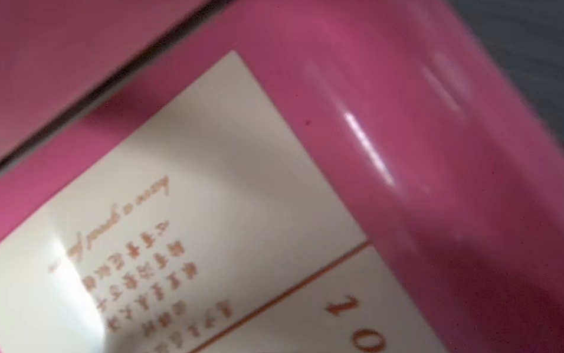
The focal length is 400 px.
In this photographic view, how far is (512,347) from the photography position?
4.20 inches

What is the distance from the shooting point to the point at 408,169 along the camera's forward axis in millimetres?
108

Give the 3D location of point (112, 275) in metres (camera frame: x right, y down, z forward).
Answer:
(-0.049, 0.027, 0.107)

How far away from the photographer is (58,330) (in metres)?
0.106

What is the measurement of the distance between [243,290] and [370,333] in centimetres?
3.1

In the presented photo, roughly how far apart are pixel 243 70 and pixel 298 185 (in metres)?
0.032

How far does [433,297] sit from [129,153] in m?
0.083

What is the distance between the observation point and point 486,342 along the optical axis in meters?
0.107

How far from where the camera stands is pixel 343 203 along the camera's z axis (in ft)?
0.353

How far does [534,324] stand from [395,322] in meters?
0.027

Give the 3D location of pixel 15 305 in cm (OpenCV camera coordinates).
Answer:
(-8.2, 3.8, 10.6)

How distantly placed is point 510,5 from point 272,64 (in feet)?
0.172

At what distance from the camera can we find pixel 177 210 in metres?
0.107

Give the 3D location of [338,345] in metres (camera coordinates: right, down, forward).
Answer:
(0.012, 0.039, 0.107)

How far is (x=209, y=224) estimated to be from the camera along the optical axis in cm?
10.7

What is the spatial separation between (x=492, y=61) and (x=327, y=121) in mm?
37

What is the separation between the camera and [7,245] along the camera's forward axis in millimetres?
106

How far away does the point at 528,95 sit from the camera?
0.355 ft
